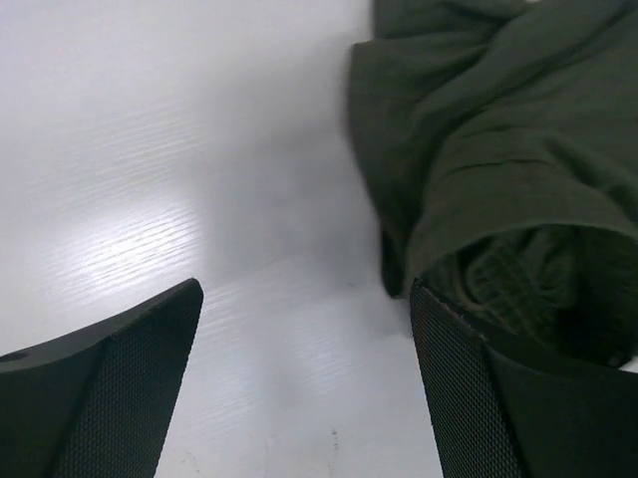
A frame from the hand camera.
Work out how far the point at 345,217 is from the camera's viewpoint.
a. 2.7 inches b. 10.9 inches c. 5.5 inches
b
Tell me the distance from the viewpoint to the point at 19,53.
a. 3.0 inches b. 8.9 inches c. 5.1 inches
b
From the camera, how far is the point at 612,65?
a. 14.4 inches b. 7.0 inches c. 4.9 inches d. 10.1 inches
d
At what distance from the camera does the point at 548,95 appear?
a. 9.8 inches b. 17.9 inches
a
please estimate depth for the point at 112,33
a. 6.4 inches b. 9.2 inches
b
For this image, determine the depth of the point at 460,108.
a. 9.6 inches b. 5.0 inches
a
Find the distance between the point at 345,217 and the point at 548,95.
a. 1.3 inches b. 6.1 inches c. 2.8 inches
b
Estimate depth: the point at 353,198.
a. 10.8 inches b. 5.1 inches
a
